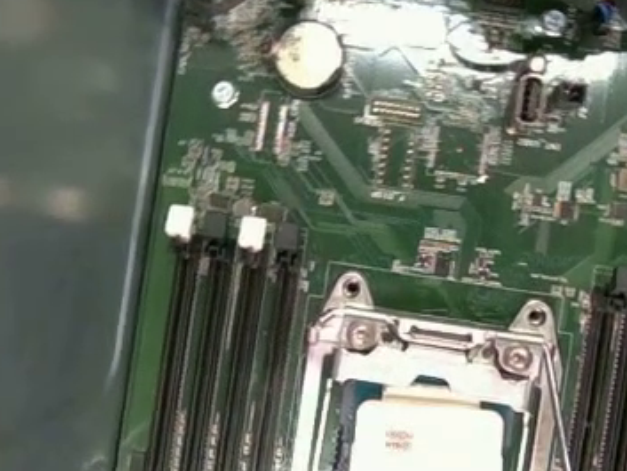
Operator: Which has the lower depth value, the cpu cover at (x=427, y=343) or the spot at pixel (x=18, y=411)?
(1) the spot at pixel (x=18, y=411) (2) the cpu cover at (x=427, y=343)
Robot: (1) the spot at pixel (x=18, y=411)
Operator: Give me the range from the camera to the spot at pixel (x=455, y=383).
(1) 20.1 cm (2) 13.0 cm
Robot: (1) 20.1 cm
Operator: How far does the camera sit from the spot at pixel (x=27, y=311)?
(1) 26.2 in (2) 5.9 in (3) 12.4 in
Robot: (2) 5.9 in
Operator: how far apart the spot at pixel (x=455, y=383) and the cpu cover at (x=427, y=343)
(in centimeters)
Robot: 1.4 cm.
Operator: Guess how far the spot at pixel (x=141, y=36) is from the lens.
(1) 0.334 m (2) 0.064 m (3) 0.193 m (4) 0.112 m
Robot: (3) 0.193 m
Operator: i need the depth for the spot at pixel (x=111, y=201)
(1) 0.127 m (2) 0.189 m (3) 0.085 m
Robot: (2) 0.189 m
